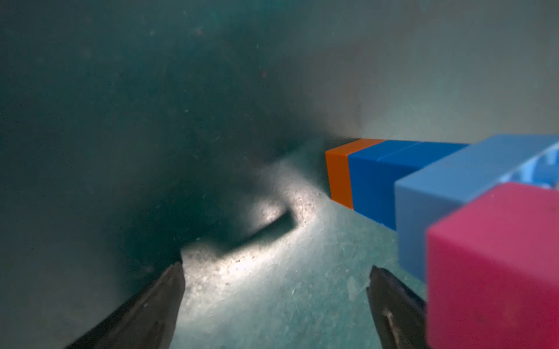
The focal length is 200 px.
how far the orange brick at pixel (336, 155) from gripper fingers
Measure in centimetres.
=> roughly 6.8cm
